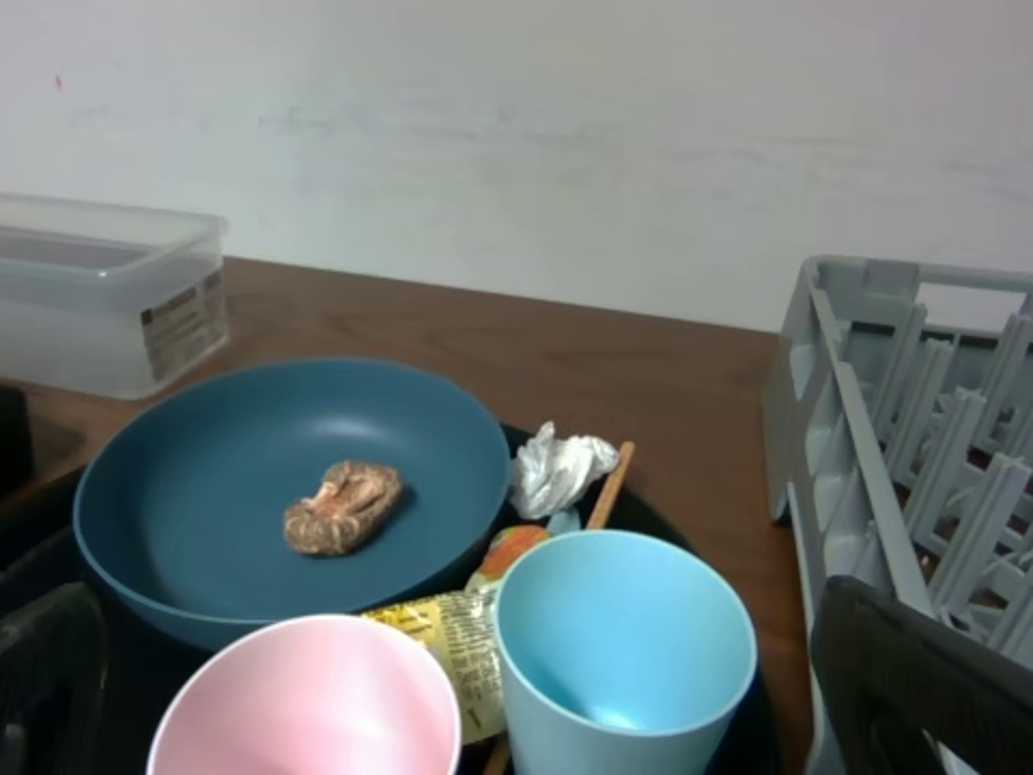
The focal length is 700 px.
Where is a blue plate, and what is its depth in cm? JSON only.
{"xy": [194, 481], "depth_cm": 37.9}
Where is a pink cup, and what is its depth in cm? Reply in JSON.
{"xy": [323, 696], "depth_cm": 21.2}
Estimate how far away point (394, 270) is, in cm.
68.2
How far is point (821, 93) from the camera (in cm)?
49.2
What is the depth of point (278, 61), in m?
0.625
